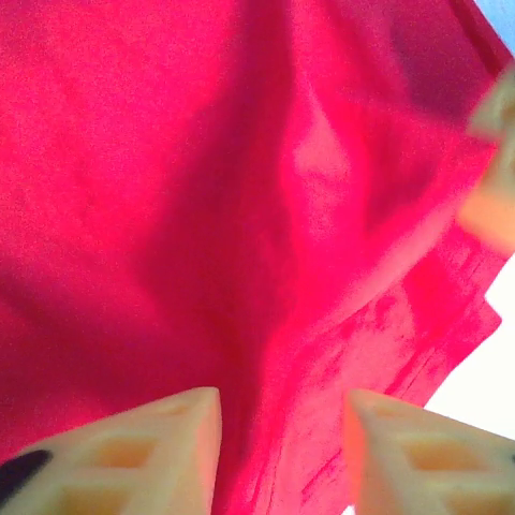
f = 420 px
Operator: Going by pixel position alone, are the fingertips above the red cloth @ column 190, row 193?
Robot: no
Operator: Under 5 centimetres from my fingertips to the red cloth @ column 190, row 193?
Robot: no
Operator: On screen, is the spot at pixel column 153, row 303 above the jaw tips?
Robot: yes
